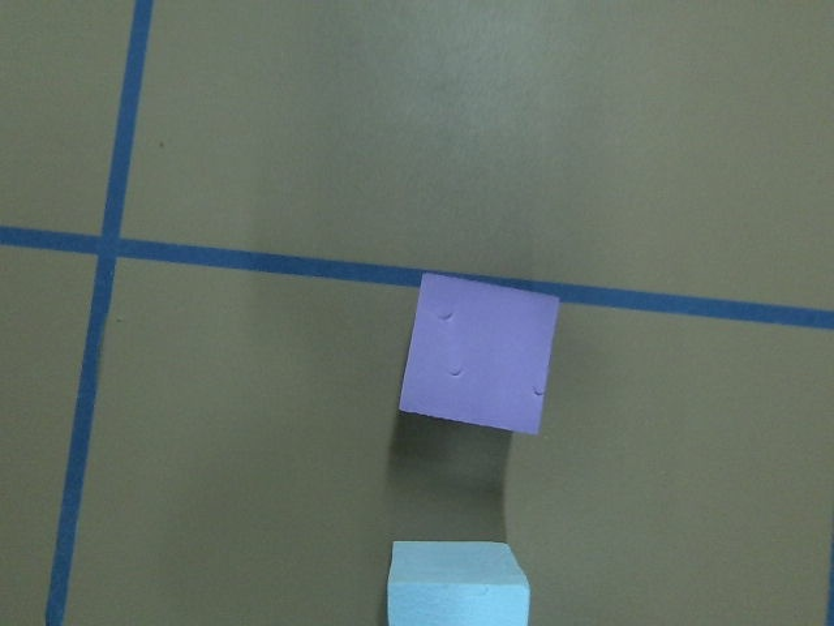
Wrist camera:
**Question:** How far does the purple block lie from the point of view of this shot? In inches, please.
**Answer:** 10.2

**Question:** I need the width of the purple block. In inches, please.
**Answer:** 2.4

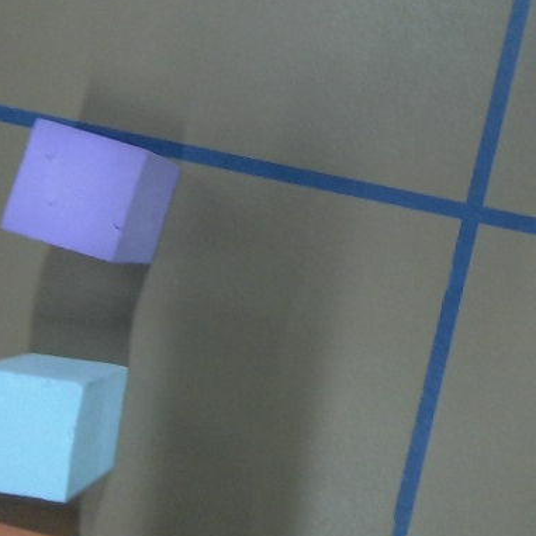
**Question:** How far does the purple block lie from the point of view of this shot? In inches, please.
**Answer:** 12.2

